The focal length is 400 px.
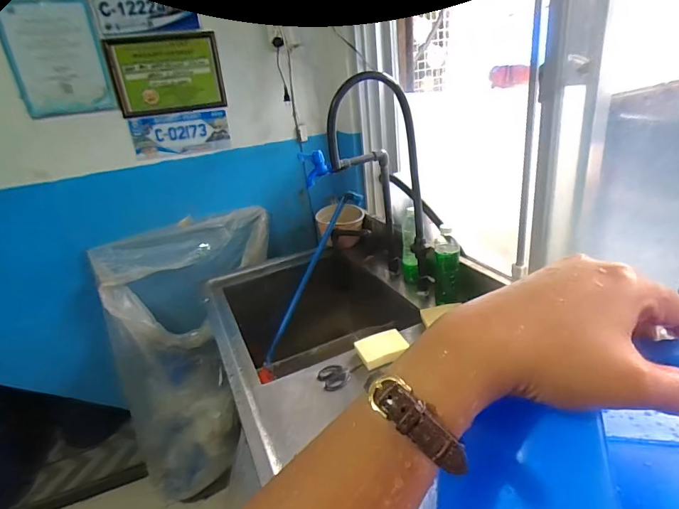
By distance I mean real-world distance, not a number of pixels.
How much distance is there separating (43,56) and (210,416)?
3.832ft

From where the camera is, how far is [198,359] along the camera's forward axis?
1.35m

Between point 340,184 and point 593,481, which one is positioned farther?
point 340,184

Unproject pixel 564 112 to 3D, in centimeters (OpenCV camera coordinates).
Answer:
(41.7, -26.3, 74.9)

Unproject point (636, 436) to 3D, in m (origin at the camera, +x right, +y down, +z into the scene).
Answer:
(0.163, 0.100, 0.222)

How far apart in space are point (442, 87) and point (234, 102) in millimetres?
1714

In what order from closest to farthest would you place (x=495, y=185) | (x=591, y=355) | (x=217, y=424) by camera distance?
(x=591, y=355) → (x=495, y=185) → (x=217, y=424)

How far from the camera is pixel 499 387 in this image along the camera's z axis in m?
0.17

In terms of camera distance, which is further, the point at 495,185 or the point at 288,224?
the point at 288,224

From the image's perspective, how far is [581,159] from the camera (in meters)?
0.75

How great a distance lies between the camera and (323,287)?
134.1 cm

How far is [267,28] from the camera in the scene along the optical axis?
1258mm

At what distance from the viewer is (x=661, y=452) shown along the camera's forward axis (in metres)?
0.21

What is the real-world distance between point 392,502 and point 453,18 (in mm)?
2844

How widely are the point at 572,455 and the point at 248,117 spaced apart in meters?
1.35

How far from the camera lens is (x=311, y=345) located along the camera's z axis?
134.6cm

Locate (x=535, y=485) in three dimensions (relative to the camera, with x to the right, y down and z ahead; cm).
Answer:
(8.7, 10.2, 17.9)

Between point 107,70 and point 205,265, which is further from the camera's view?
point 205,265

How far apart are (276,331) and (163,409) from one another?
17.84 inches

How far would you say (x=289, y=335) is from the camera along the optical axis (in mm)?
1330

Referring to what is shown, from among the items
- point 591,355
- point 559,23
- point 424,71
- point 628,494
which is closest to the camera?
point 591,355

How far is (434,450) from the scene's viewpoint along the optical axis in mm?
156

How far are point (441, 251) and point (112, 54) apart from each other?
1.07 meters
